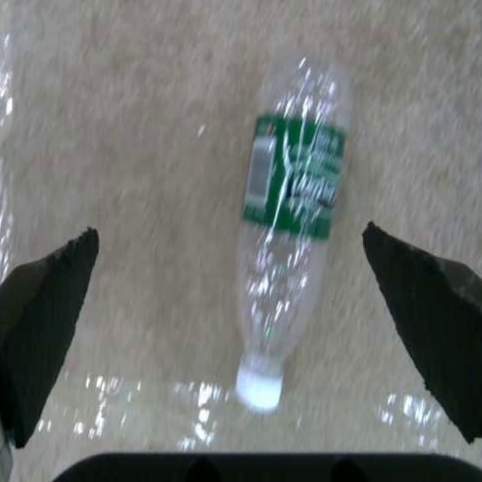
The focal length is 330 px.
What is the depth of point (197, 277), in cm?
27.7
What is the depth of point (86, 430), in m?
0.31
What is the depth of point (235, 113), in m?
0.27
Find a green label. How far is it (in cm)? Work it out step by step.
Position in the image: (296, 152)
Opposite edges: (249, 168), (337, 183)
Size in the image = √((337 - 249)² + (183 - 168)²) = 89 px
True size ≈ 5.4 cm
Depth = focal length · true size / size in the image = 330 · 5.4 / 89 = 20.0 cm
